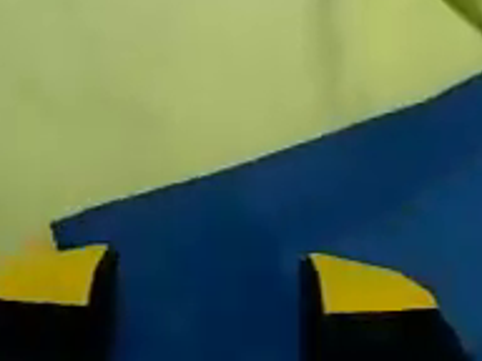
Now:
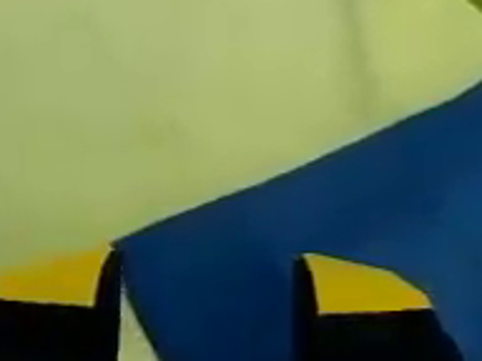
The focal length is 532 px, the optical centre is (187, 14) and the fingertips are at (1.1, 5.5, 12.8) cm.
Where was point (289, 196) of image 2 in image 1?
[251, 187]
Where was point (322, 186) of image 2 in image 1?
[291, 179]
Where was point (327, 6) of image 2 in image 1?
out of view
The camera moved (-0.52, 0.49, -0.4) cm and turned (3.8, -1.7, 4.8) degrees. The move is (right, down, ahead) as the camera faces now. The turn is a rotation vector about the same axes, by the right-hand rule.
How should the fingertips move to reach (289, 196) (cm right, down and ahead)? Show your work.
Match in image 1: (251, 187)
Lens distortion: too large to triangulate
Depth by eye ≈ 16.0 cm
Right of the camera ≈ 3.2 cm
Down from the camera ≈ 5.8 cm
Offset = (right, down, depth) − fingertips = (3.2, 5.8, 16.0) − (1.1, 5.5, 12.8) = (2.1, 0.3, 3.2) cm
Between the fingers? no
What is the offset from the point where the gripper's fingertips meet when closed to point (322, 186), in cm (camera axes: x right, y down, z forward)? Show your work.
Match in image 1: (291, 179)
Lens distortion: too large to triangulate
Depth by eye ≈ 16.1 cm
Right of the camera ≈ 4.3 cm
Down from the camera ≈ 5.6 cm
Offset = (right, down, depth) − fingertips = (4.3, 5.6, 16.1) − (1.1, 5.5, 12.8) = (3.2, 0.1, 3.3) cm
Between the fingers? no
